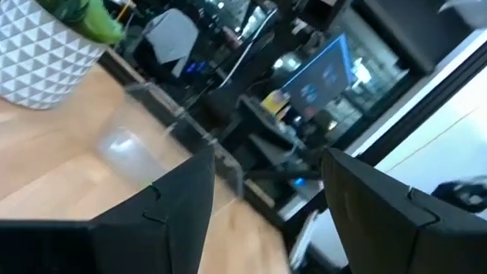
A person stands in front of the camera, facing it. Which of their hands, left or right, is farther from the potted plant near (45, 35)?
left

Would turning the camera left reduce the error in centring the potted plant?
yes

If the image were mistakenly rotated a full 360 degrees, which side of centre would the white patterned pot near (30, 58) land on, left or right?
left

